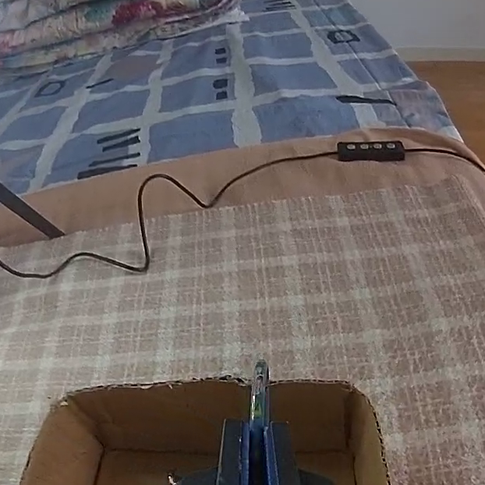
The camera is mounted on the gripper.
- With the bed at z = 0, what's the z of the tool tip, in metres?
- Approx. 0.139 meters.
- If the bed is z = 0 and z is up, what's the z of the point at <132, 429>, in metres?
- Approx. 0.027 meters.
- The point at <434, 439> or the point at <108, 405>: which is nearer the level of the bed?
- The point at <434, 439>.
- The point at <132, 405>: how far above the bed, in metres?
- Approx. 0.049 meters.
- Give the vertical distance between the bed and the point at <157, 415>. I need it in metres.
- Approx. 0.041 meters.
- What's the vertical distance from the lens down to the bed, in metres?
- Approx. 0.258 meters.
